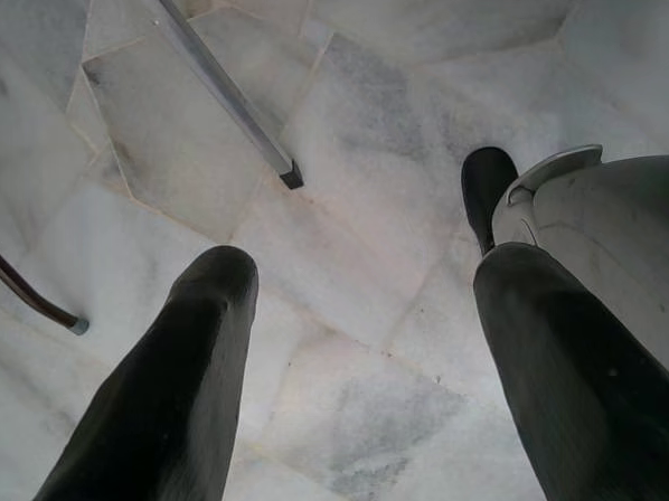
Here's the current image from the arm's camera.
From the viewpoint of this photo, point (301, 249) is 0.611 m away.
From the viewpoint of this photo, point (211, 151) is 0.602 m away.
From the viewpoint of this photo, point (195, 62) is 0.373 m away.
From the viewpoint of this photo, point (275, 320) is 0.633 m away.
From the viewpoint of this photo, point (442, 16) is 0.538 m away.
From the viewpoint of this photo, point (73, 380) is 0.685 m away.
